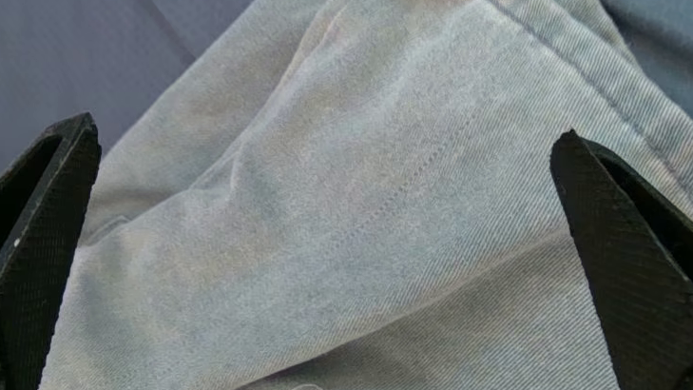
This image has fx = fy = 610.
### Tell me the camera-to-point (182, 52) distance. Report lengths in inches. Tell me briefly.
Approximately 13.9 inches.

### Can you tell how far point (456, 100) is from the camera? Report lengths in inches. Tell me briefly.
It's 9.8 inches away.

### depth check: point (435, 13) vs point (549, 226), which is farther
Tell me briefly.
My answer is point (435, 13).

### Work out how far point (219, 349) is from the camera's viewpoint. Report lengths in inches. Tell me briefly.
10.4 inches from the camera.

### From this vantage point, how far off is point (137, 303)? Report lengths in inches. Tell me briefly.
It's about 11.3 inches away.

